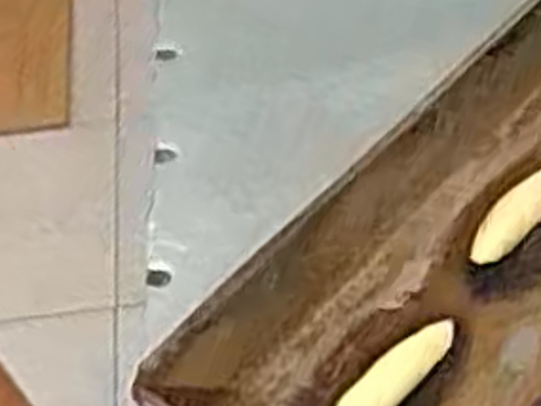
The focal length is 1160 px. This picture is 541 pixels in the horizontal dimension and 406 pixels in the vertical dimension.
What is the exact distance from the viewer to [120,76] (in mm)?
2215

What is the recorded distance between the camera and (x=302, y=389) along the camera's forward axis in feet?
1.566

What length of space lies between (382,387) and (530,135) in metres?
0.175

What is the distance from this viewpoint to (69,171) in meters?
1.842

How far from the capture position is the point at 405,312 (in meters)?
0.499

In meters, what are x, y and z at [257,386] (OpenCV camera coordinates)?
(-0.005, 0.074, 0.476)

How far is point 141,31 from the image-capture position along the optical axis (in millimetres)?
2205

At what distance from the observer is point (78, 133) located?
1843 mm

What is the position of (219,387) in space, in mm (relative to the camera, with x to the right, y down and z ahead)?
(-20, 73, 465)

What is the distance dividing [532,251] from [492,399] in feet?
0.263

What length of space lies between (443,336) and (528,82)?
0.174 meters

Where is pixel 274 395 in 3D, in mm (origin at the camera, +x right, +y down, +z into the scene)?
(2, 78, 475)

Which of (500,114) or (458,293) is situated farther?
(500,114)

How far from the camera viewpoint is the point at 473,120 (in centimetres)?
57.2

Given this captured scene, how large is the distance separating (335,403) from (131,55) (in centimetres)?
180.1

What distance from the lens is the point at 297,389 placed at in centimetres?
47.7

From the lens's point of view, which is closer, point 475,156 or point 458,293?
point 458,293

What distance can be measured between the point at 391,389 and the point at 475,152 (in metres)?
0.146

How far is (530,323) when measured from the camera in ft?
1.598

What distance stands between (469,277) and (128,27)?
1.788m

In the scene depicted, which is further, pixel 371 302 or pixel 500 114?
pixel 500 114
